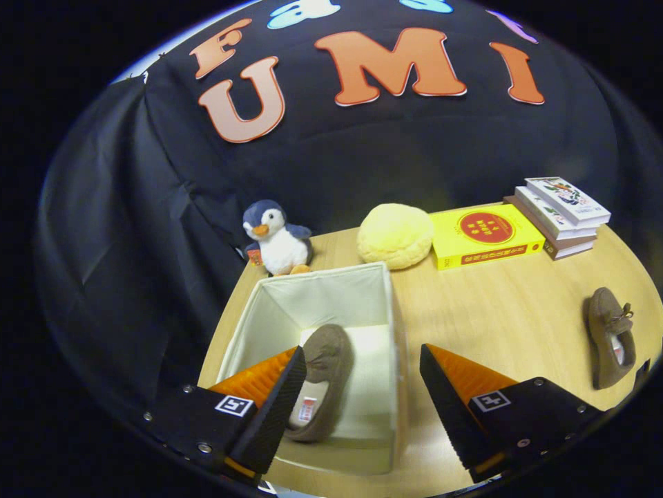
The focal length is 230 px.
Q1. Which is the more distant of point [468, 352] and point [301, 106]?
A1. point [301, 106]

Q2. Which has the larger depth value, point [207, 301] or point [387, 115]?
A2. point [207, 301]

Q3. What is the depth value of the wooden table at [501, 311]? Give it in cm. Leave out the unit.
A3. 29.8

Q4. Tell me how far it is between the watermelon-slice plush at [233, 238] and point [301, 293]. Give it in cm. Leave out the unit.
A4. Can't see any watermelon-slice plush.

